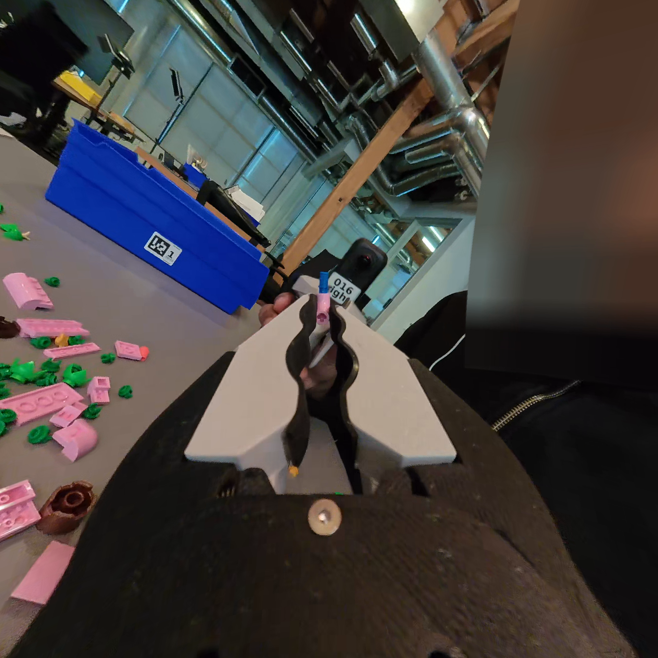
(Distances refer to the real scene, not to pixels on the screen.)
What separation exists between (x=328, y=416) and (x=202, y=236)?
12.20 inches

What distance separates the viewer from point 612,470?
0.195 m

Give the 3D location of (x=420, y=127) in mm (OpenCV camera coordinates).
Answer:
(853, -1872, 2567)

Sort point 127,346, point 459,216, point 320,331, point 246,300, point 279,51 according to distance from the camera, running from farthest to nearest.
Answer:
point 279,51 → point 459,216 → point 246,300 → point 127,346 → point 320,331

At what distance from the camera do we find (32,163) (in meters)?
0.408

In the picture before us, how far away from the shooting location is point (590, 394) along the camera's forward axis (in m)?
0.233

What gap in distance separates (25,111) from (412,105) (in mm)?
2875

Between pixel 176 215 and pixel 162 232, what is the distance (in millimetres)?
33

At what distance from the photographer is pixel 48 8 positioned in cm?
123.1

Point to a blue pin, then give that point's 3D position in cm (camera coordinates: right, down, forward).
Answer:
[323, 279], at (-0.3, -2.4, 13.3)

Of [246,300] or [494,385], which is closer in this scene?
[494,385]

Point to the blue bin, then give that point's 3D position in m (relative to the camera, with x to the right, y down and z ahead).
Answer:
(142, 220), at (-0.252, -0.146, 0.374)

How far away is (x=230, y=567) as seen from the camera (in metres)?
0.044

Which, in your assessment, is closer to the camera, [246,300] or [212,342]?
[212,342]

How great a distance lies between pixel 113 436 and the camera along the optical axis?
6.24 inches

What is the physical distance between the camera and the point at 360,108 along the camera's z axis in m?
3.466

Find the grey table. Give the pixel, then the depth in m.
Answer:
[117,302], 0.270 m

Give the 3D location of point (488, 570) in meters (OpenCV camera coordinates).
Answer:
(0.025, 0.038, 0.044)

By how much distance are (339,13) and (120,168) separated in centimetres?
410.6

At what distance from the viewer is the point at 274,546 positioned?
1.83 inches
